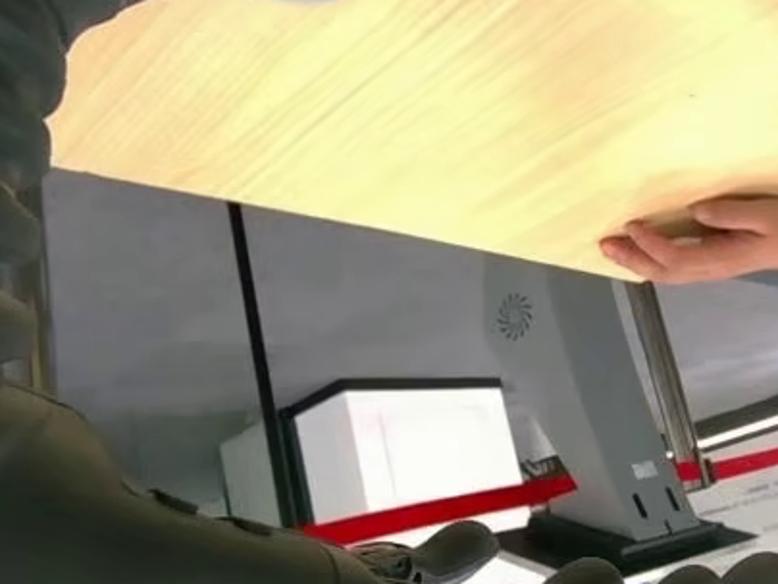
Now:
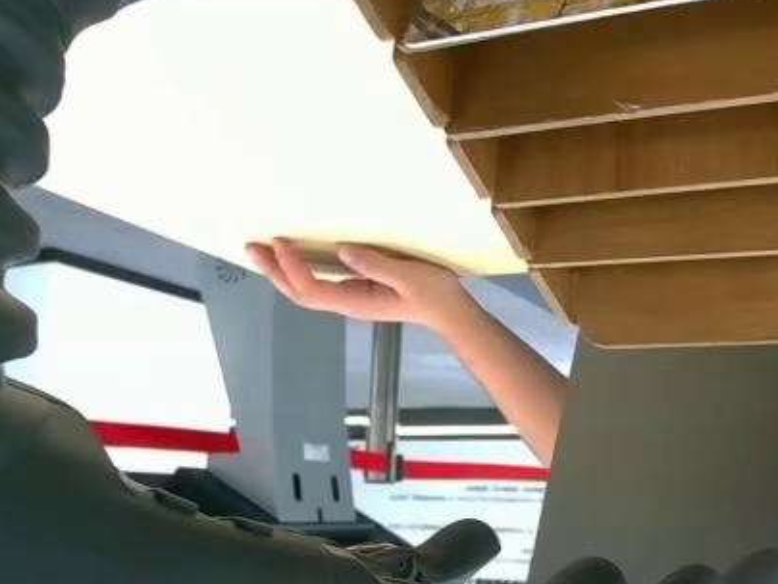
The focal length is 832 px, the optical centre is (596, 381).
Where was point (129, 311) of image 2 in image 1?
[415, 411]
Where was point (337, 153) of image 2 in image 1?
[711, 83]
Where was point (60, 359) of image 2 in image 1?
[375, 469]
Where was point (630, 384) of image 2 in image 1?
out of view
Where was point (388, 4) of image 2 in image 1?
out of view
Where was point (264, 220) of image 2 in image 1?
[623, 203]
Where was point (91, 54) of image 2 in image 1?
[503, 50]
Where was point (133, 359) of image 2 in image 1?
[430, 452]
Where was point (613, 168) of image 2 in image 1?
out of view
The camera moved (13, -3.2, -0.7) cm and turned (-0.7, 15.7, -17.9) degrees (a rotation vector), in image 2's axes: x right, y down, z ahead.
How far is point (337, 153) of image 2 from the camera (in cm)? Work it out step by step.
Same point in image 1: (711, 83)
Lens distortion: small
With the camera's turn undone = (711, 83) rotated by (0.7, -15.7, 17.9) degrees = (572, 90)
Shift in x = 572 - 337 = 235 px
Pixels from centre = 572 - 596 = -24 px
Depth = (focal length × move right - pixels from centre × move ahead) / shift = (832 × 13 - (-24) × (-0.7)) / 235 = (10816 - 16.8) / 235 = 10799.2 / 235 = 46.0 cm
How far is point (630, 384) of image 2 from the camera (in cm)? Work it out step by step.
Same point in image 1: out of view, so can't triangulate
Depth ≈ 34.9 cm
